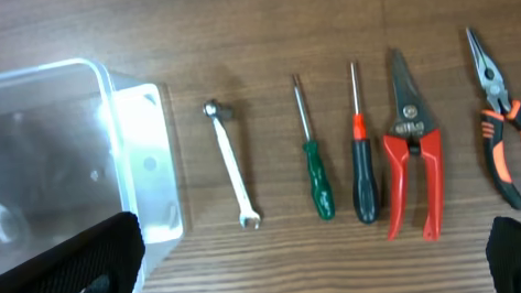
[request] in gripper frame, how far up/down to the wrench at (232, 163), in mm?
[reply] Down: 121 millimeters.
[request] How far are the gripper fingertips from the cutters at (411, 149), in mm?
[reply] Approximately 242 millimeters.
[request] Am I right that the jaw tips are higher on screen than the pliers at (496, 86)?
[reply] No.
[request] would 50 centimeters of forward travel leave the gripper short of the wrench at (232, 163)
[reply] No.
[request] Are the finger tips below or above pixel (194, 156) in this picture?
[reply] Below.
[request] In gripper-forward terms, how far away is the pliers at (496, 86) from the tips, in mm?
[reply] Approximately 220 millimeters.
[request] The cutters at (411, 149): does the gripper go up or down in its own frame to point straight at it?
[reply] Down.
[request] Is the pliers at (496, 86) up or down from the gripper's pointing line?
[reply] Down.
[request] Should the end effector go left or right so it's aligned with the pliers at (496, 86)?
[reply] Right.
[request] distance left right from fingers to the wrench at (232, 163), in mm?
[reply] Left: 77 millimeters.
